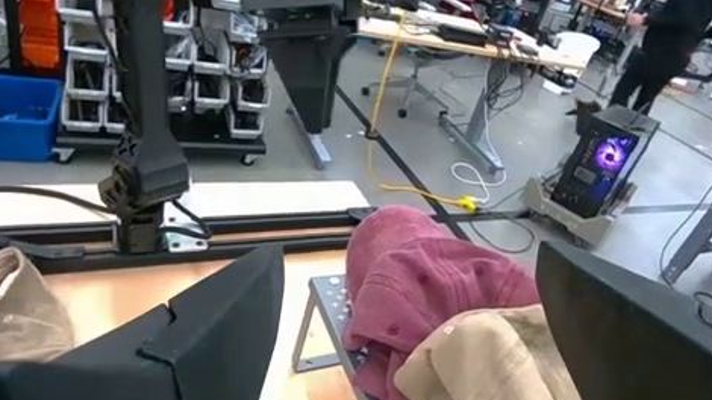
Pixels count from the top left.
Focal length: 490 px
### What's the distance from my viewpoint to pixel (550, 255) in m?
~0.10 m

### Depth of pixel (396, 23) from the viewer in m?
~2.44 m

### Find the distance between pixel (680, 209) and the camera. Use m.
~3.30 m

### From the camera's point of view, which is nearer: pixel (493, 376) or pixel (527, 206)?
pixel (493, 376)

### Could you estimate how far pixel (443, 162) is from the camera in m?
~3.05 m

### Need depth of pixel (432, 29) from the camera. Use m.
~2.52 m

